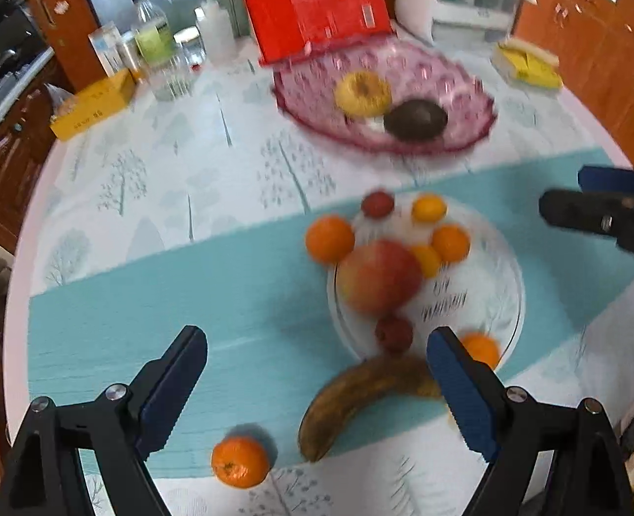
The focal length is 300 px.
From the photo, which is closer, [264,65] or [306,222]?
[306,222]

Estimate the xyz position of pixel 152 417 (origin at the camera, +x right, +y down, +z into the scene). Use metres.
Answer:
(-0.046, 0.045, 0.067)

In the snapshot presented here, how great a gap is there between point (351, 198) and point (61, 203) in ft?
1.442

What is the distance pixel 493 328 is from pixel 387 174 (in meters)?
0.202

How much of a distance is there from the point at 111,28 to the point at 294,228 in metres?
0.625

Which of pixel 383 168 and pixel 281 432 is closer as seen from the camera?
pixel 281 432

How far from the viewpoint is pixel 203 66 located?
481 mm

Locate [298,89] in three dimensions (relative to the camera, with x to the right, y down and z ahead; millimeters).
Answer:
(-23, -215, 345)

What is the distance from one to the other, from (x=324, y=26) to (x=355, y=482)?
0.626 meters

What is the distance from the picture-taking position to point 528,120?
15.05 inches

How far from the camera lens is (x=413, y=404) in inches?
8.88

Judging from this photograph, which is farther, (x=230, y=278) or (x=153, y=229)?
(x=153, y=229)

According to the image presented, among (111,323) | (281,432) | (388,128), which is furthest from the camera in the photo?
(388,128)

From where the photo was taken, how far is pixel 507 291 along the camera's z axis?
0.864 feet

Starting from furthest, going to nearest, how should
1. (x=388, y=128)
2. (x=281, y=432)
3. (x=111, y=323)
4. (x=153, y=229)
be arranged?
(x=388, y=128)
(x=153, y=229)
(x=111, y=323)
(x=281, y=432)

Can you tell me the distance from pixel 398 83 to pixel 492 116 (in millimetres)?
167

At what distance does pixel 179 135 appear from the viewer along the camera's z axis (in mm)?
383

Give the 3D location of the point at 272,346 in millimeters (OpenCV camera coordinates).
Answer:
(-38, 77, 253)

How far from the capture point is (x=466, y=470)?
0.193m

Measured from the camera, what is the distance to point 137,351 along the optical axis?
0.824 ft

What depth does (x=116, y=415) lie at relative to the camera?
2.34 inches

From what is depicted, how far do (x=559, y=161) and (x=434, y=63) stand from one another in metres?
0.247

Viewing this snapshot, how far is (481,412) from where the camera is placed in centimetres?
6.7
